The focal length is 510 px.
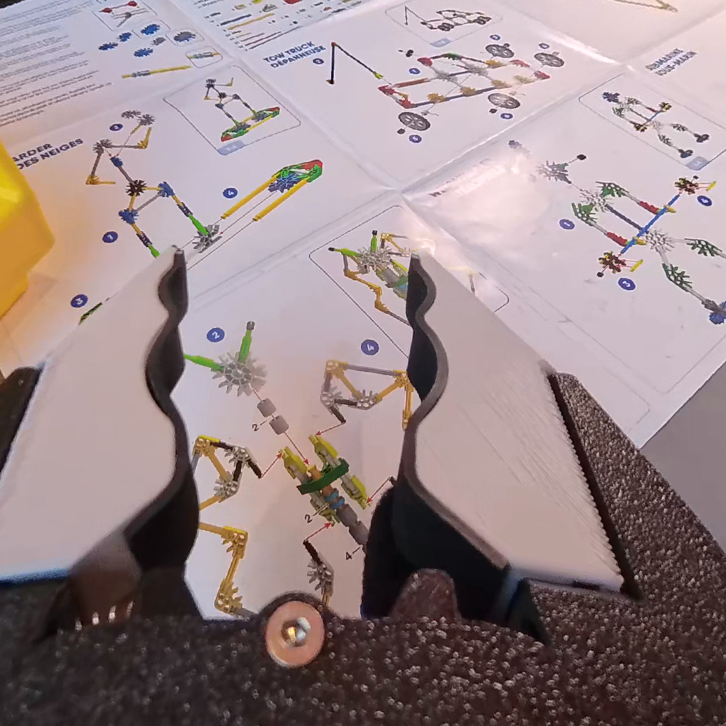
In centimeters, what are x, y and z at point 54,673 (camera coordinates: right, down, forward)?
(-3.0, 2.9, 4.9)

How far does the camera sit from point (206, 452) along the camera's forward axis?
175 millimetres

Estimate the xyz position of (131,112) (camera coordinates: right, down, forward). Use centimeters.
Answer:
(-12.9, -13.9, 25.5)

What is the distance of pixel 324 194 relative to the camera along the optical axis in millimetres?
242

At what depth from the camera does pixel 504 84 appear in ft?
0.988

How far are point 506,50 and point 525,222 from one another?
154 millimetres

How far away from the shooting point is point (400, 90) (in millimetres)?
290

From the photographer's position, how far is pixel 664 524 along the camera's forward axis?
7.5cm

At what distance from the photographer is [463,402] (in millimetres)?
89

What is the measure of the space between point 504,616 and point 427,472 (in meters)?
0.019

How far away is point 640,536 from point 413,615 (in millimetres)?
32

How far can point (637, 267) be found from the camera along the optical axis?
240mm

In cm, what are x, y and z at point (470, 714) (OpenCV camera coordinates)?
(0.9, 3.1, 5.2)

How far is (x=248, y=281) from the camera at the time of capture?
0.212 metres

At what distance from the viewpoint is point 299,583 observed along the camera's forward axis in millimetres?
161
